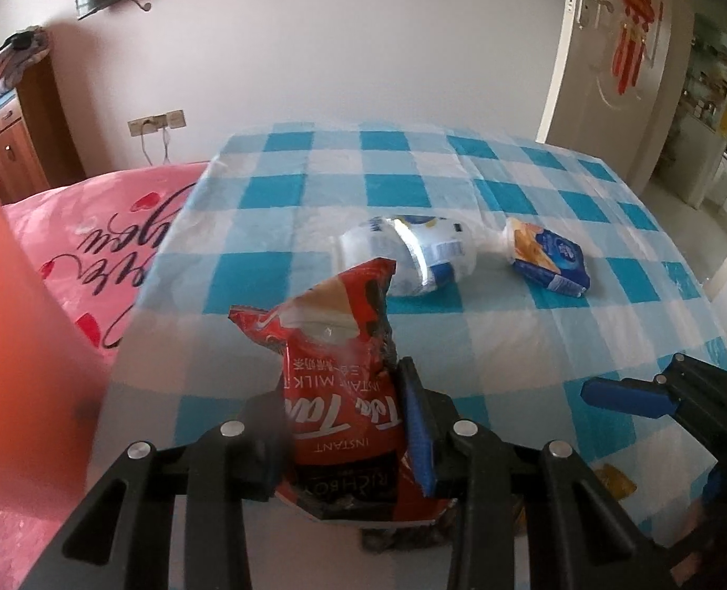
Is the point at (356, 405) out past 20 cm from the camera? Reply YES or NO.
NO
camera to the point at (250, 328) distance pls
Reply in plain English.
I'd say 11.2 cm.
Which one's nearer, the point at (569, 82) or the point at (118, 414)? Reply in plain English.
The point at (118, 414).
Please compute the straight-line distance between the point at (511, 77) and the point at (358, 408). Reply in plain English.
Roughly 152.4 cm in a straight line.
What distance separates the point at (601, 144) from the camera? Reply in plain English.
96.6 cm.
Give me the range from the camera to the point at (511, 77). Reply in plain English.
Its depth is about 106.4 cm.
